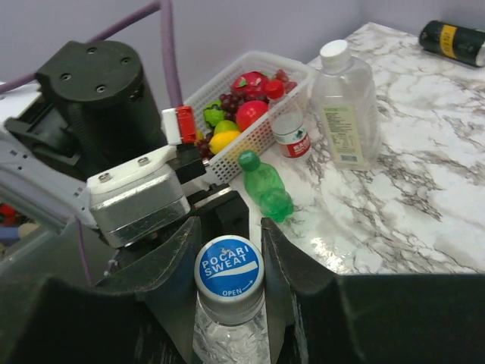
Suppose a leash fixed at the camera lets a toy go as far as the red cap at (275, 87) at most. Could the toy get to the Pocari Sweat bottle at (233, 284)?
yes
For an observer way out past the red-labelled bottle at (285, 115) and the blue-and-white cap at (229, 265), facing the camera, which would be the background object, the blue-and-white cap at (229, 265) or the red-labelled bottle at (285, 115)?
the blue-and-white cap
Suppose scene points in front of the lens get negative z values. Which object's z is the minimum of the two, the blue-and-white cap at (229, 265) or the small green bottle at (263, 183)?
the small green bottle
